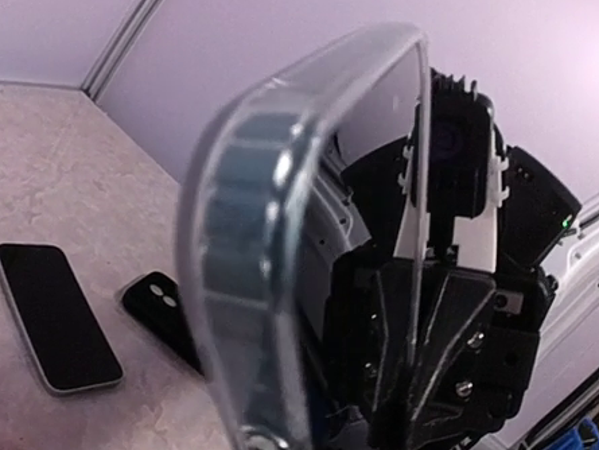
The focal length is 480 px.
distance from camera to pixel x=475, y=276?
7 inches

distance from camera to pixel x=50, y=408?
11 inches

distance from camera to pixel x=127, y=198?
23 inches

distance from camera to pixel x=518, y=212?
10 inches

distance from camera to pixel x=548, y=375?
27 inches

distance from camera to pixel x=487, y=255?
8 inches

